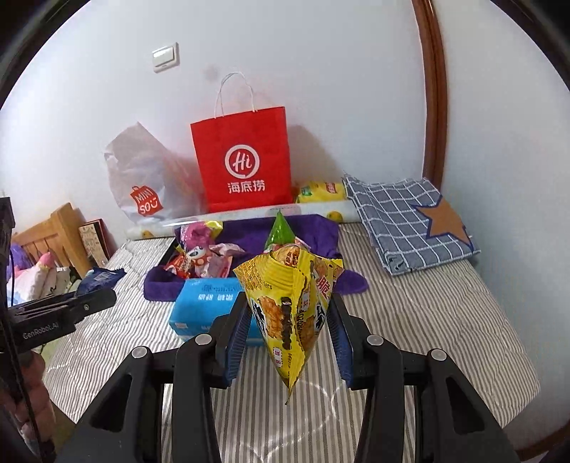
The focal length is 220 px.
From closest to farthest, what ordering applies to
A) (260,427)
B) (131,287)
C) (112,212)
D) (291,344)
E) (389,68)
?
1. (291,344)
2. (260,427)
3. (131,287)
4. (389,68)
5. (112,212)

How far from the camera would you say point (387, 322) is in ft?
0.934

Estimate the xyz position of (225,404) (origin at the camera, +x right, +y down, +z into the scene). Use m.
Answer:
(-0.076, 0.193, 0.201)

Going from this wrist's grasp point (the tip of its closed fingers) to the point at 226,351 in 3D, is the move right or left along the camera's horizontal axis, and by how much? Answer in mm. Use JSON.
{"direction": "left", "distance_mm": 23}

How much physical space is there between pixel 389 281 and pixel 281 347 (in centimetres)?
32.4

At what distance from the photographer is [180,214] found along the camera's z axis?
1.741 feet

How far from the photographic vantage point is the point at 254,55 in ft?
1.399

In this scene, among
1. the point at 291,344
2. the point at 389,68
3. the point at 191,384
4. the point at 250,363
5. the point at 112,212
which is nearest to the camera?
the point at 191,384

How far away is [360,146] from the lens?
58.5 centimetres

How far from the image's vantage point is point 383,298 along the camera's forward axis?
1.052 feet

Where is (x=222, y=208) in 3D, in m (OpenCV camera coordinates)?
(-0.176, -0.090, 0.557)

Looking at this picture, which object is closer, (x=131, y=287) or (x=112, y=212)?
(x=131, y=287)

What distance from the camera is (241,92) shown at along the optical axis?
48.9 cm

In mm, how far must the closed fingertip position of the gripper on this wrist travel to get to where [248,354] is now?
182

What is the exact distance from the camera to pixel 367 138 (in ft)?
1.866

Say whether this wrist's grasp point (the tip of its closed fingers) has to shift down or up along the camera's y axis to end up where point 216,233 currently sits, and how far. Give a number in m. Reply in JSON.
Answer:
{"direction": "up", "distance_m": 0.057}

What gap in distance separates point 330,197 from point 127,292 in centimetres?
53.9

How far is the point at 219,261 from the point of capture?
38.4 cm

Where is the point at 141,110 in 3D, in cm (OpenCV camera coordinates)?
(-46.3, -41.5, 47.6)

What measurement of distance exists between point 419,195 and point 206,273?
53.6cm

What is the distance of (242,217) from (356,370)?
46.6 centimetres

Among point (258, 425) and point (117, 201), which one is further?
point (117, 201)

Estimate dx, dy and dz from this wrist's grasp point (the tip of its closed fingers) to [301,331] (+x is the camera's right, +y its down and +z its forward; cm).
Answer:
(0.4, -0.1, -4.6)

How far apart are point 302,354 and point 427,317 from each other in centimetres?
29.4

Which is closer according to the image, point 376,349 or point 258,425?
point 376,349

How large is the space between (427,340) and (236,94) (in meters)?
0.691

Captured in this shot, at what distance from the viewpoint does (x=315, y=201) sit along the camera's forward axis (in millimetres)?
545
